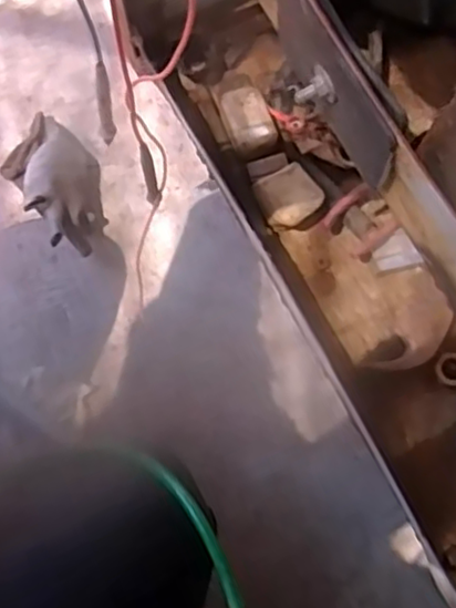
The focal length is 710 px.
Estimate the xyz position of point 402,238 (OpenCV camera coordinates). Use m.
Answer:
(0.159, -0.060, 0.649)

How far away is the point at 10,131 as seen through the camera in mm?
796

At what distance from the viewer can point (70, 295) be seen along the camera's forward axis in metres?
0.759

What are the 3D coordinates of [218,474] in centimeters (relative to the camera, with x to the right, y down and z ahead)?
(-1.0, 16.9, 71.0)

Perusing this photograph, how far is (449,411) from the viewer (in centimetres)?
63.6

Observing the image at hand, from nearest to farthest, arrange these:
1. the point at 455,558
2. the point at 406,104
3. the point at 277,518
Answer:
the point at 406,104
the point at 455,558
the point at 277,518

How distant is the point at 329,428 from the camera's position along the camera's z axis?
2.367ft

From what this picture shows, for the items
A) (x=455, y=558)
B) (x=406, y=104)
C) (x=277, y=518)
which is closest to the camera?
(x=406, y=104)

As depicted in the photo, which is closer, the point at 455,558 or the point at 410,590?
the point at 455,558

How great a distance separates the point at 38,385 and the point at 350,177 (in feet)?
1.265

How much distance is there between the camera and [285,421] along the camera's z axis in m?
0.727

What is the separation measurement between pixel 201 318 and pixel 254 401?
0.104 m

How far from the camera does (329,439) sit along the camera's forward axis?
718 mm

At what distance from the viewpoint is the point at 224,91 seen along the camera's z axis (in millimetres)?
659

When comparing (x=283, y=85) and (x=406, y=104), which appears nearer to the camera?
(x=406, y=104)

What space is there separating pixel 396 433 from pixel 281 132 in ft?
0.959

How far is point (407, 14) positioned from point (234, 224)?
0.484 metres

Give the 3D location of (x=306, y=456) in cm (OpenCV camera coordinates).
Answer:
(7.8, 15.2, 71.5)

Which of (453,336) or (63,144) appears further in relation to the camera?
(63,144)

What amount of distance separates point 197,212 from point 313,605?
42.0 centimetres

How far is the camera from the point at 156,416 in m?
0.734

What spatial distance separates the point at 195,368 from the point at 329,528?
20.8 cm

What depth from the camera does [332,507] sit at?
711mm
